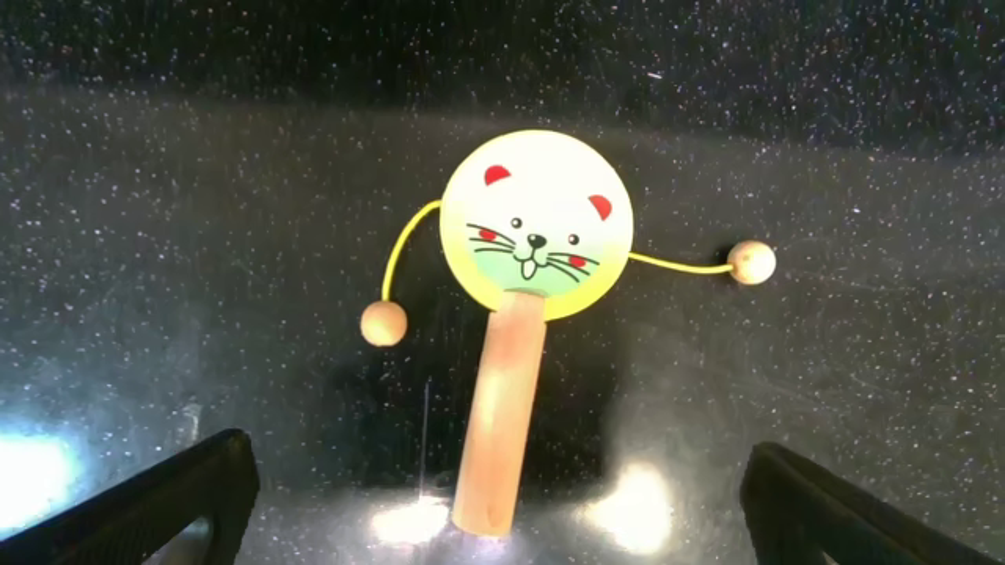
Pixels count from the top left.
Operator: width of the wooden handle at [514, 336]? Use a full sentence.
Robot: The real-world width of the wooden handle at [514, 336] is close to 1.4 cm.
Operator: In this picture, how far from the camera is the wooden handle at [514, 336]? Use a full sentence.
Robot: Seen from the camera, the wooden handle at [514, 336] lies at a depth of 12.5 cm.
Operator: What's the depth of the rattle at [536, 204] in this frame? Use a full sentence.
Robot: The depth of the rattle at [536, 204] is 12.9 cm.
